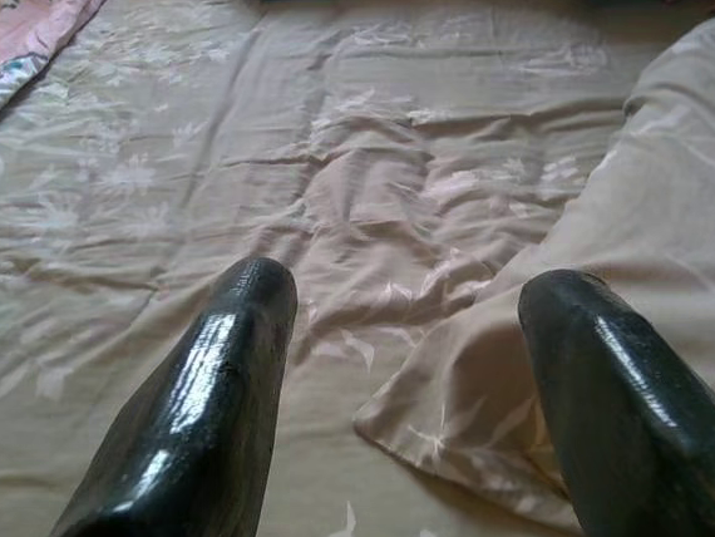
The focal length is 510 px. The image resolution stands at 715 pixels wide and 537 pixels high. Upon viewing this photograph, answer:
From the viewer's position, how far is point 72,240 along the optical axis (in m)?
0.599

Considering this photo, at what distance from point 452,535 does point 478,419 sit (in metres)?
0.082

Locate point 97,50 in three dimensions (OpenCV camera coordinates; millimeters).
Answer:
(-475, -398, 922)

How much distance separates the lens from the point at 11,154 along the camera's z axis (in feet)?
2.384

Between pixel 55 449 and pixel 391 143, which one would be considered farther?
pixel 391 143

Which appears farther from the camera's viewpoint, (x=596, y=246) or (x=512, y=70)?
(x=512, y=70)

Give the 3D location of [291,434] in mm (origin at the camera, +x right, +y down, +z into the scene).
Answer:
(-54, 137, 416)

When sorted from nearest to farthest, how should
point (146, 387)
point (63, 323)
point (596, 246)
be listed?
1. point (146, 387)
2. point (596, 246)
3. point (63, 323)

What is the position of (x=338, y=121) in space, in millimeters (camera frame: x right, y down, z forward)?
(-27, -207, 707)

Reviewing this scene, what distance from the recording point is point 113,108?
79.2 centimetres

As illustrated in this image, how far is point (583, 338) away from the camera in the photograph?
7.6 cm

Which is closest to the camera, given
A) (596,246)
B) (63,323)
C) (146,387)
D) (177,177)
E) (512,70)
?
(146,387)

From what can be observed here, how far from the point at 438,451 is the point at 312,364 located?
141 millimetres

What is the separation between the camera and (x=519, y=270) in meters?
0.417

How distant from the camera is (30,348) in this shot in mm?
498

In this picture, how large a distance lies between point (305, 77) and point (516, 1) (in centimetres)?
41.6

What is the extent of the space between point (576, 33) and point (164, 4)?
80.5cm

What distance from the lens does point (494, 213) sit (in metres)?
0.564

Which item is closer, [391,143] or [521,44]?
[391,143]

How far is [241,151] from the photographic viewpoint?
687 mm

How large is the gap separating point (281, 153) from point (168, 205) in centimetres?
15.9

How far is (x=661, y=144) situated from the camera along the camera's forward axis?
0.460 metres

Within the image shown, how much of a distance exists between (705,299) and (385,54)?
2.103 ft
